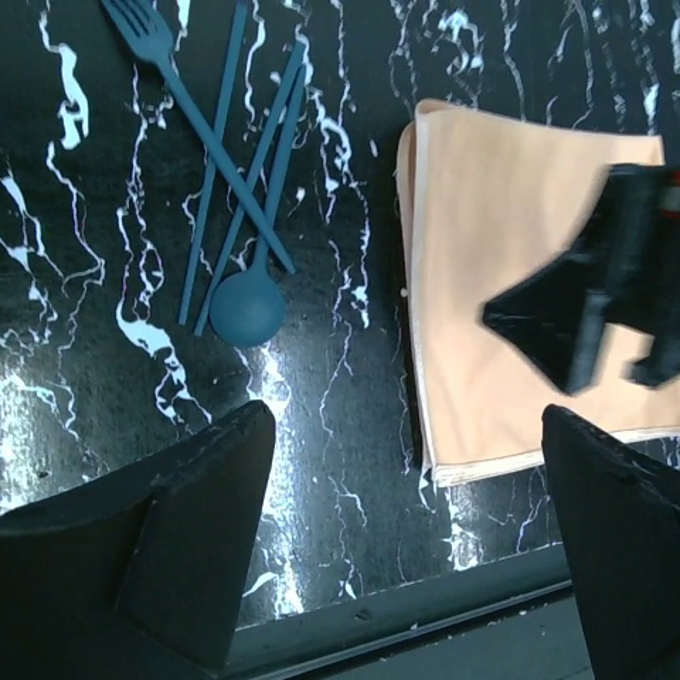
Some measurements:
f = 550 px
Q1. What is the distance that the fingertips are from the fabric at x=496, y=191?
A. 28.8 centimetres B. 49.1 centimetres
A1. A

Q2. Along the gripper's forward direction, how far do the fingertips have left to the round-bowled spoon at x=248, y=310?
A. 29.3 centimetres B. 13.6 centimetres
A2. B

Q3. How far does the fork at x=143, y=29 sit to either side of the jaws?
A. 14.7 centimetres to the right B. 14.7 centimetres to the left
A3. B

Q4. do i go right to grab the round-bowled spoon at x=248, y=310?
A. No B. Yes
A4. A

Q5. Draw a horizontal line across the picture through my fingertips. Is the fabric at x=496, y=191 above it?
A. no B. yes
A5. B

